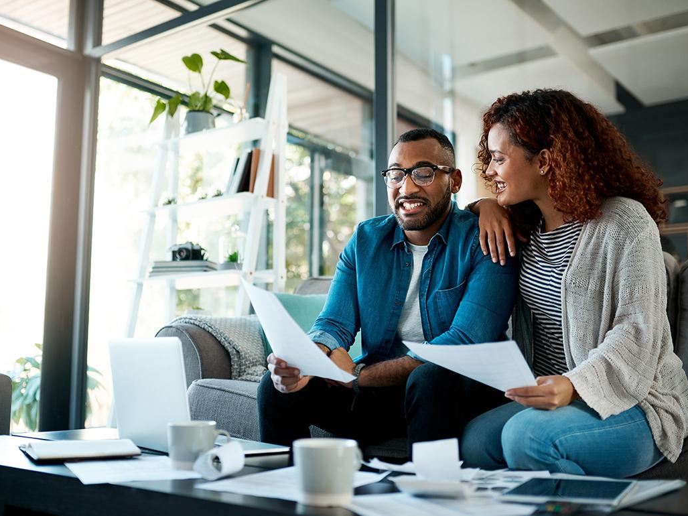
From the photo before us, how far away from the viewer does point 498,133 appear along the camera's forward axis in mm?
1637

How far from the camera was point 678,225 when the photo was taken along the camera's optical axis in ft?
7.69

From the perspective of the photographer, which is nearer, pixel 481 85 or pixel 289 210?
pixel 481 85

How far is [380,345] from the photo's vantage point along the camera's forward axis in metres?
1.77

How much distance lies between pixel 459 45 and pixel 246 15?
43.0 inches

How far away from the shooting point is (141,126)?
3696 mm

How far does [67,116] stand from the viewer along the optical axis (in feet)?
12.1

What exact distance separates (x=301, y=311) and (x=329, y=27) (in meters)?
1.43

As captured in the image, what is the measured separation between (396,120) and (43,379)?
2101 millimetres

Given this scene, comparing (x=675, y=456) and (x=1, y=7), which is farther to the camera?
(x=1, y=7)

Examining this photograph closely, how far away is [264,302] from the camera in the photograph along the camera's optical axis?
116 cm

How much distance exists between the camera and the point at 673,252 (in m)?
2.18

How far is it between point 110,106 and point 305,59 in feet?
3.55

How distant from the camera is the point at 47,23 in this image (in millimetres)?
3635

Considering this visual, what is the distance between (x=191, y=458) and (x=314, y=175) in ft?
7.91

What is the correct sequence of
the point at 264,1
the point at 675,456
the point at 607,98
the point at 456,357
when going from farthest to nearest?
the point at 264,1 > the point at 607,98 > the point at 675,456 > the point at 456,357

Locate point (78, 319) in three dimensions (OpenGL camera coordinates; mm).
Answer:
(-1308, -305, -3614)

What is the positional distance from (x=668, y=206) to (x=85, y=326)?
8.76 ft

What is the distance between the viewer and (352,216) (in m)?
3.23

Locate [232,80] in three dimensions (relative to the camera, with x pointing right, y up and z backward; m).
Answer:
(-0.54, 0.87, -3.60)

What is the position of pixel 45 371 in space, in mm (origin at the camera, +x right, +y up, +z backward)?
(-1437, -547, -3541)

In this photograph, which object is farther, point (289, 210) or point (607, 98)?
point (289, 210)

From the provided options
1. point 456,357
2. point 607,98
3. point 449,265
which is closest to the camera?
point 456,357
